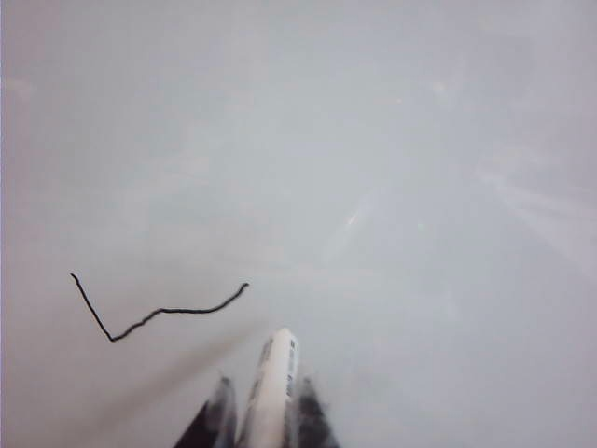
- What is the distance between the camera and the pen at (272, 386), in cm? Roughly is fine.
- Approximately 10 cm.
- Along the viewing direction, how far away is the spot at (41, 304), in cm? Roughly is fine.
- Approximately 27 cm.
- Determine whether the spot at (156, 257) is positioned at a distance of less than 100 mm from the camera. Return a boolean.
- False
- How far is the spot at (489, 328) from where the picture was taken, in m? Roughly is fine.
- Approximately 0.21 m.
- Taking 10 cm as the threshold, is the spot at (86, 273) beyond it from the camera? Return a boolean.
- True
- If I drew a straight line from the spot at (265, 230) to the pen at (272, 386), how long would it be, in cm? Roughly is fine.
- Approximately 13 cm.
